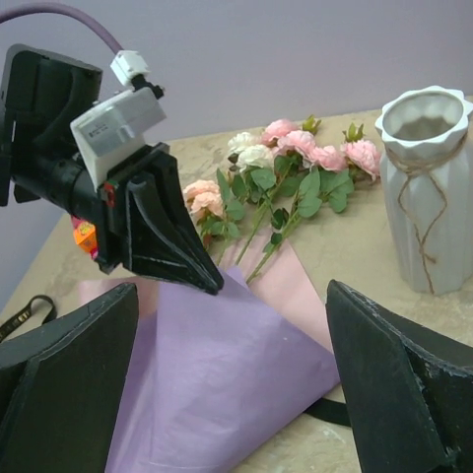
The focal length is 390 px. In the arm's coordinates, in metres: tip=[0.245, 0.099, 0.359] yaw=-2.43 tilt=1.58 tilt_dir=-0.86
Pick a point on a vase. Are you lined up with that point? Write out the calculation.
Vase: pixel (429, 157)
Going straight down, the gripper lands at: (380, 462)
Gap right in the image ≈ 0.113 m
Gap up in the image ≈ 0.166 m
Image right, in the arm's axes = (cos(yaw), sin(yaw)) = (cos(-2.43), sin(-2.43)) = (-0.757, -0.653)
Image up, in the arm's axes = (-sin(yaw), cos(yaw)) = (0.653, -0.757)
Move = gap right · image right + gap up · image up = 0.113 · (-0.757, -0.653) + 0.166 · (0.653, -0.757) = (0.023, -0.199) m
Goal = tip + move = (0.245, 0.099) + (0.023, -0.199) = (0.268, -0.100) m
Distance to move = √(0.023² + (-0.199)²) = 0.200 m
Lined up (within 0.02 m)? 0.200 ≥ 0.02, so no
